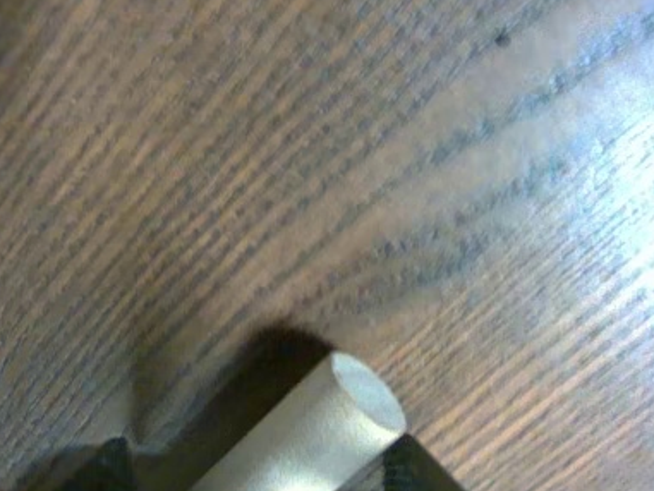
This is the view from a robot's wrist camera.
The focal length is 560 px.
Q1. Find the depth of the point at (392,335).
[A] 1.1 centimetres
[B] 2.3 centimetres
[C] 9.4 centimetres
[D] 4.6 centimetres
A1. C

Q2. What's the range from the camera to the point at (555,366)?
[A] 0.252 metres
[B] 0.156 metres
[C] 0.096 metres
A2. C

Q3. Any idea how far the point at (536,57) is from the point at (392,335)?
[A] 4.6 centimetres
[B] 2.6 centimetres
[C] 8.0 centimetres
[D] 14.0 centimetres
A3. A

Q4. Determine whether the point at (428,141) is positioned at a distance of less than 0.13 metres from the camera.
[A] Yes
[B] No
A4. A

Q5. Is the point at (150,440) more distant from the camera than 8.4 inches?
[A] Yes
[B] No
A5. B

